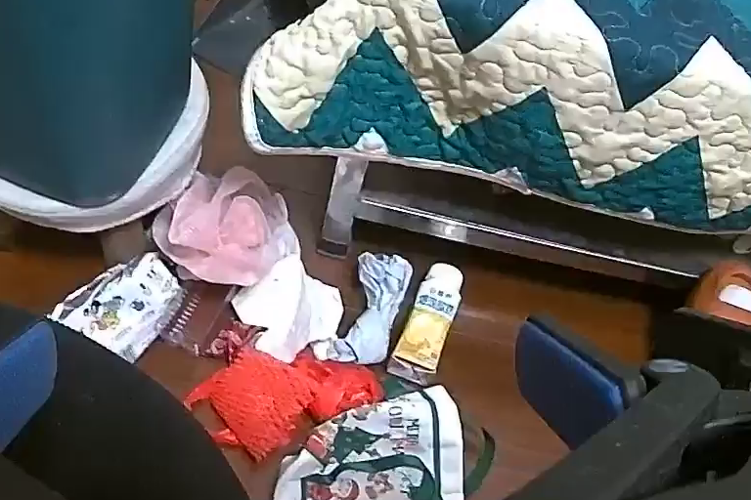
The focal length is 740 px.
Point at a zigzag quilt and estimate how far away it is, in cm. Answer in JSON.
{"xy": [589, 45], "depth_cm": 52.7}
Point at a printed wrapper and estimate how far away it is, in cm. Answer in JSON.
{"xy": [124, 304], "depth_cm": 70.3}
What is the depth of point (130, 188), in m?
0.658
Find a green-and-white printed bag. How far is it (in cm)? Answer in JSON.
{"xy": [378, 460], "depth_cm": 61.1}
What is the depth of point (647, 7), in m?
0.557
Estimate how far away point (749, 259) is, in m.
0.709
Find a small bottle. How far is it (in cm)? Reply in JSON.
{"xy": [427, 318], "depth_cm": 71.0}
